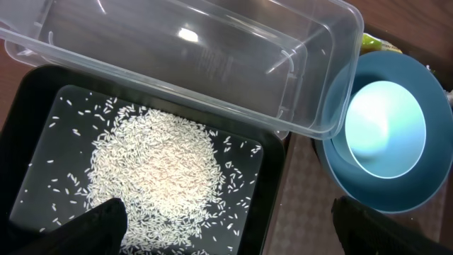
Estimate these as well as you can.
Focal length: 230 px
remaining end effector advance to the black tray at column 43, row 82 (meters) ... 0.157
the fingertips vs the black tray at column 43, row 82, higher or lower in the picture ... lower
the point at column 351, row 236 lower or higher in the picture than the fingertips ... lower
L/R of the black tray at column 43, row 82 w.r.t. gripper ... left
